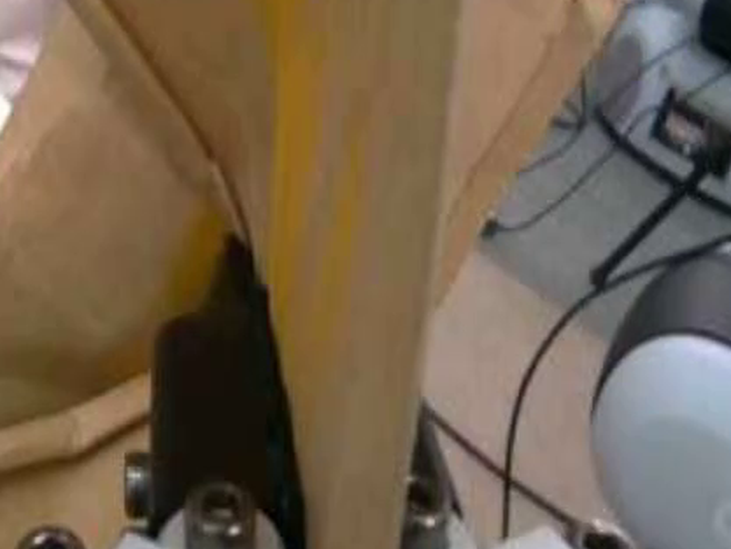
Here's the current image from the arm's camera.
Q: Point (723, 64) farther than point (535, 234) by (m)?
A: 0.32 metres.
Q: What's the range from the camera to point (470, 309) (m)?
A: 1.46 metres.
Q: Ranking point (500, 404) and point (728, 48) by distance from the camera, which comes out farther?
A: Point (728, 48).
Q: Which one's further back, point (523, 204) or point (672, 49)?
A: Point (672, 49).
